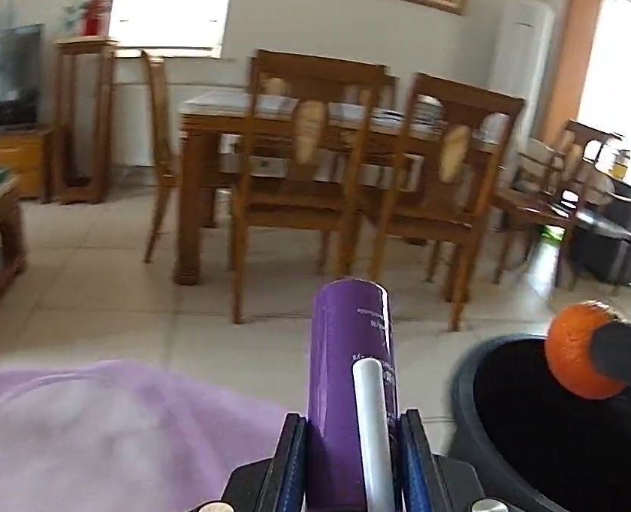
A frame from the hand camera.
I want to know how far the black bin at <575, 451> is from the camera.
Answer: 448 mm.
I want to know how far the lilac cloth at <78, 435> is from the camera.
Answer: 270 mm.
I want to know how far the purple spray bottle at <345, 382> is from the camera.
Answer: 109 mm.
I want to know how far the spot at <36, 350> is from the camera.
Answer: 1407 mm.
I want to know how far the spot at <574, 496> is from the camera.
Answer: 441 mm.
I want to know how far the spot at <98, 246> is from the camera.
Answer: 2241 mm.
